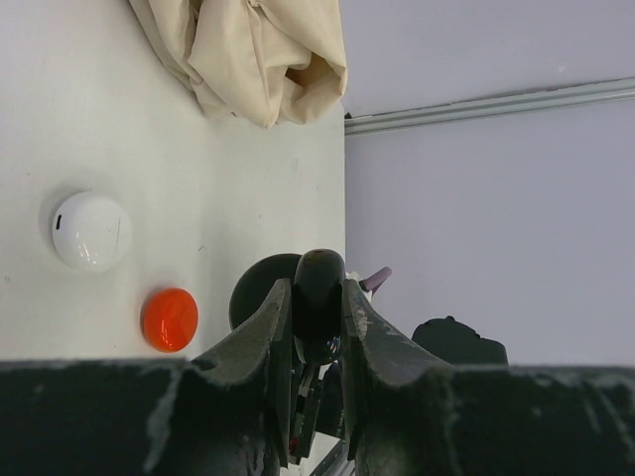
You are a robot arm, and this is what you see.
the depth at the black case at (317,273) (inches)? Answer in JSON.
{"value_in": 6}
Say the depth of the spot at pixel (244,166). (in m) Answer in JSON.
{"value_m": 0.44}
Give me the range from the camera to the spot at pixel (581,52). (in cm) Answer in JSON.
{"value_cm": 68}
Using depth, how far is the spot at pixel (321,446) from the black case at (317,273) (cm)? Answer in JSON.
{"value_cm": 59}
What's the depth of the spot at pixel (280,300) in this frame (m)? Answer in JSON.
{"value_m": 0.12}
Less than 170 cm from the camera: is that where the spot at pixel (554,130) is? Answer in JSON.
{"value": true}
